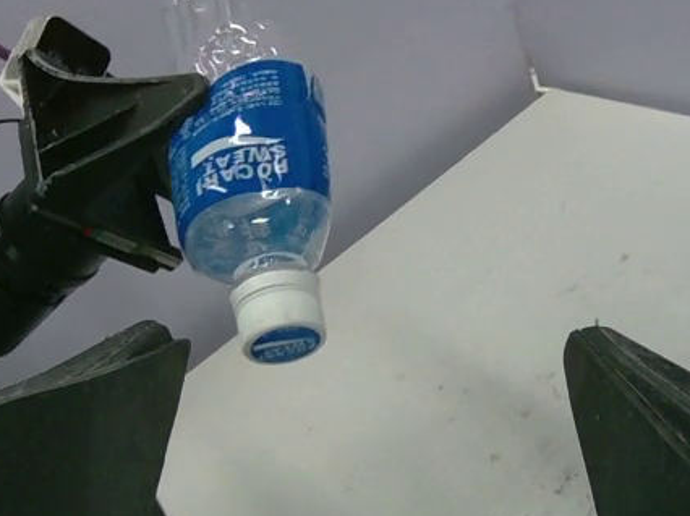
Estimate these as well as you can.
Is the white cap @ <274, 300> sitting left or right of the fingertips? Left.
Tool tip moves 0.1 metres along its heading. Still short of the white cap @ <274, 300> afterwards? No.
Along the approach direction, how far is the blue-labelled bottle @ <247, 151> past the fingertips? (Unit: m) 0.109 metres.
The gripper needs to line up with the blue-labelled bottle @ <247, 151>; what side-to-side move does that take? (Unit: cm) Left 4.7 centimetres.
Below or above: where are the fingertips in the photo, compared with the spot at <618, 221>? Below.
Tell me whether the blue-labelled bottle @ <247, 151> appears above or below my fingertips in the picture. Above.
